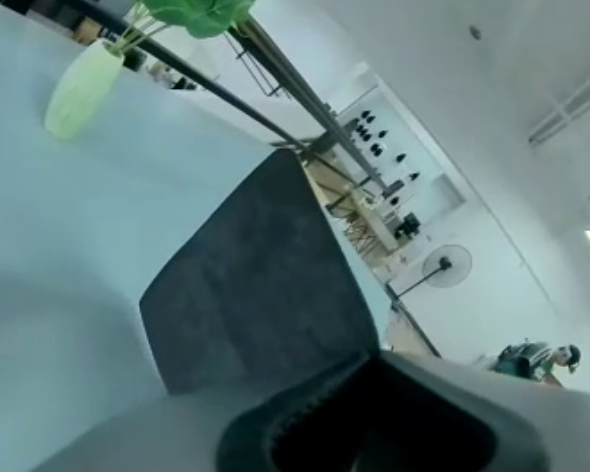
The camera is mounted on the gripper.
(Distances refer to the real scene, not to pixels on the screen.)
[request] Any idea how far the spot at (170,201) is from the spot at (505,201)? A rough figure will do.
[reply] 437 centimetres.
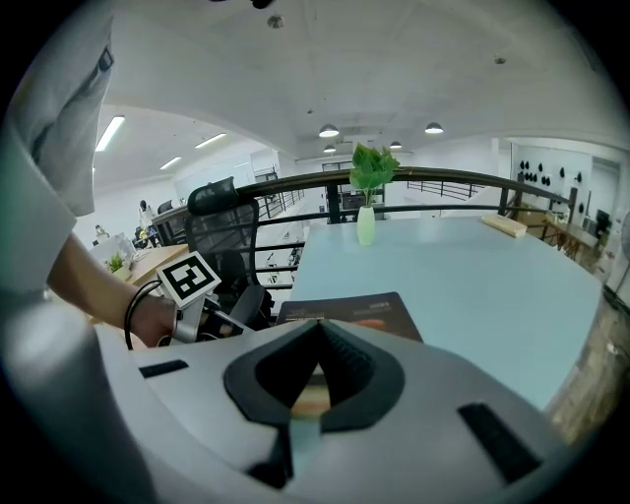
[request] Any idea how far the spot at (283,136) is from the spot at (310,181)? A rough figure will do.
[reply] 454 centimetres.
